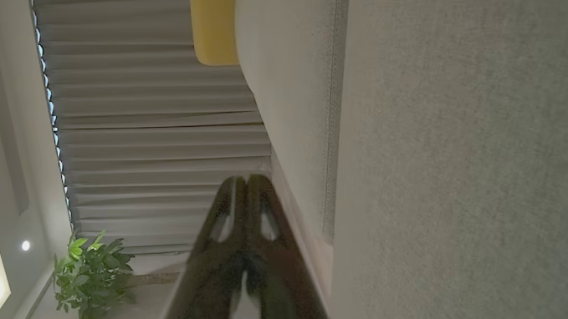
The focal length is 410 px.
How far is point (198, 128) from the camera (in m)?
3.897
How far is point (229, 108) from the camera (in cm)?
385.5
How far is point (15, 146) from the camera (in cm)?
366.1
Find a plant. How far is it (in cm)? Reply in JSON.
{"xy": [91, 275], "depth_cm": 334.4}
